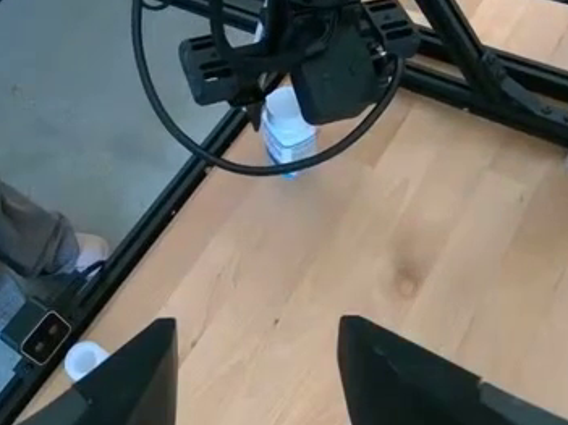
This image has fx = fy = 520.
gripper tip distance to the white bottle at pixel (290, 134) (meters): 0.394
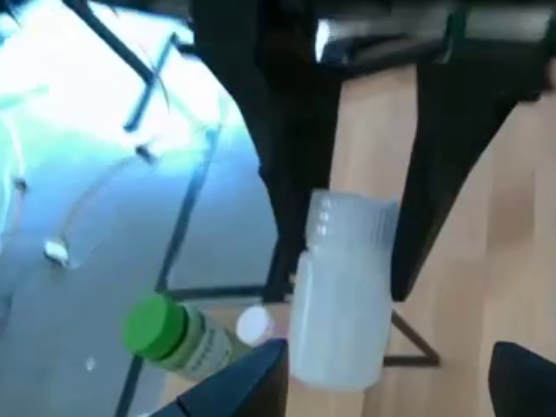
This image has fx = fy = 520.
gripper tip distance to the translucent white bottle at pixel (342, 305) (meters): 0.051
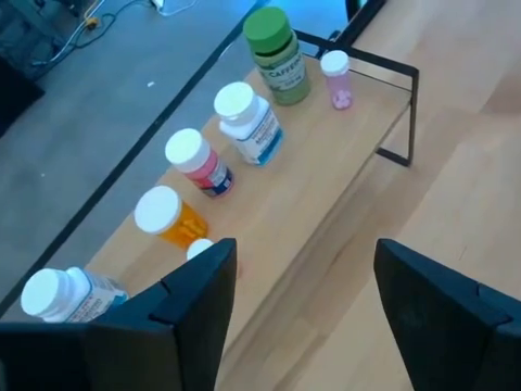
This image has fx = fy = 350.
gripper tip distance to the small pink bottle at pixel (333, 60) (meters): 0.273
